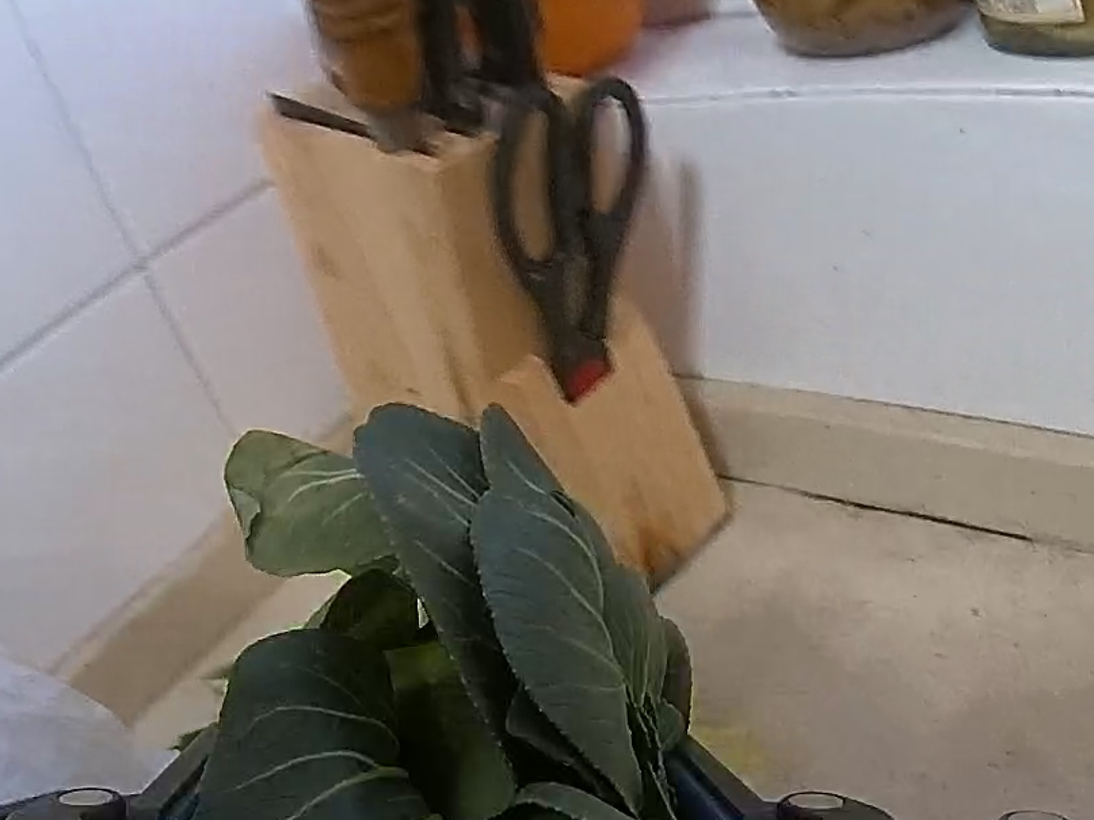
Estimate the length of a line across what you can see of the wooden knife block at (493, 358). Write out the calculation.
Actual size ~ 22.1 cm
Edges: (300, 122), (668, 572)
Apparent size = sqrt((668 - 300)**2 + (572 - 122)**2) = 581 px
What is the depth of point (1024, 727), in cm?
28.0
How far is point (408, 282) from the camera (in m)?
0.341
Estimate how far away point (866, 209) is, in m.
0.324
